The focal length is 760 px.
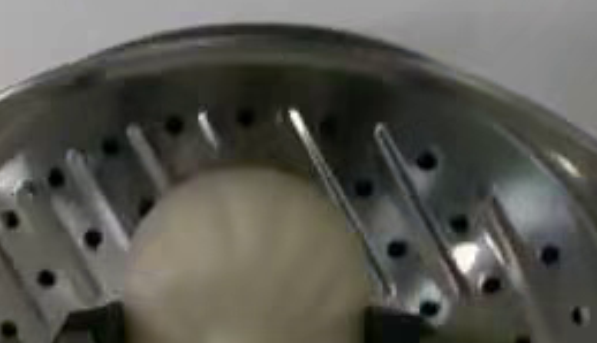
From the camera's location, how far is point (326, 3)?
0.395 m

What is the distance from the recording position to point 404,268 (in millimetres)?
281

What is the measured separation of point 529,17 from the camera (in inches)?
15.99

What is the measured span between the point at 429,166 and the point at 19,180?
0.471 ft

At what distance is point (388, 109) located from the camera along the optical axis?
26.1 centimetres

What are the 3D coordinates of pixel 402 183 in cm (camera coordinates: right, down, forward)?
(3.5, 0.4, 26.9)

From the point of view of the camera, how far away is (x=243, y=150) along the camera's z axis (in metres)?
0.269

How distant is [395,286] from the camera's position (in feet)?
0.927

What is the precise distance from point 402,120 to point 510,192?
0.148 ft

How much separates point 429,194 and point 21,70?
0.766 feet

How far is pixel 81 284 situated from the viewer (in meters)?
0.276

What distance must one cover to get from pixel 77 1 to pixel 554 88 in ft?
0.832

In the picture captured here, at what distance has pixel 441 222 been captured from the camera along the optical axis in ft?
0.896

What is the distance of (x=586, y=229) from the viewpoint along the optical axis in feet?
0.885

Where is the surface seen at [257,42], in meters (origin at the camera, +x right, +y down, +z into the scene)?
(-0.012, -0.035, 0.203)

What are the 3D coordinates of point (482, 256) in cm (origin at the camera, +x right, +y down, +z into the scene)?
(6.3, 3.0, 27.6)

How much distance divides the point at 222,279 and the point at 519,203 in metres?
0.109
